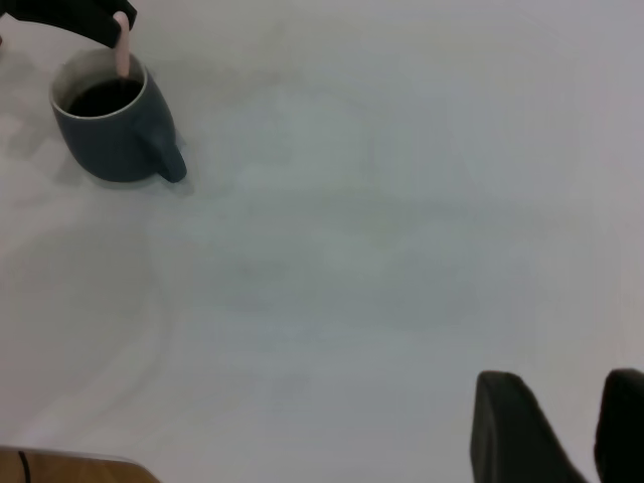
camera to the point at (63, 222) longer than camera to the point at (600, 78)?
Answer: No.
